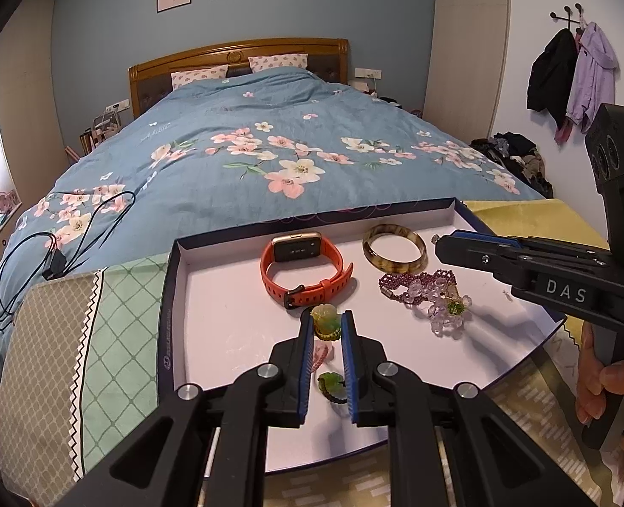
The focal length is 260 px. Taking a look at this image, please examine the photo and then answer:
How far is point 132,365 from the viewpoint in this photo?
0.149 meters

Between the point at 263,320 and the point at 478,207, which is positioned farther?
the point at 478,207

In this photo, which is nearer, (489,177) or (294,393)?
(294,393)

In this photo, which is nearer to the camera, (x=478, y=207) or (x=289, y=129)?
(x=478, y=207)

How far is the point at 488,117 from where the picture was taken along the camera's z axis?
144.8 centimetres

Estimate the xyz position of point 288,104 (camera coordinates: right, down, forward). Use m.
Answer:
(-0.130, -0.773, 1.200)

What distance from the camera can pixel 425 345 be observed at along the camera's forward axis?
16.9 centimetres

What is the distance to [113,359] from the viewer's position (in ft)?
0.490

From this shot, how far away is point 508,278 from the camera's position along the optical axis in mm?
103

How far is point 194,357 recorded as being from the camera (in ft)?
0.529

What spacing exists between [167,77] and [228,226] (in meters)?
1.957

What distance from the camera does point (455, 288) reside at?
0.197 meters

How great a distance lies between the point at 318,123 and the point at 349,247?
2.701 ft

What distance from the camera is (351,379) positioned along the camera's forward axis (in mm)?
78

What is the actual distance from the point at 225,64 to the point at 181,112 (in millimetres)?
805

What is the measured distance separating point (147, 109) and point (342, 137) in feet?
5.896

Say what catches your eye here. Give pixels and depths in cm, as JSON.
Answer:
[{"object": "jade pendant", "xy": [326, 319], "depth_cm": 12.7}]

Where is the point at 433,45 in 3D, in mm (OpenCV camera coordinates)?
(1119, -1988, 1688)
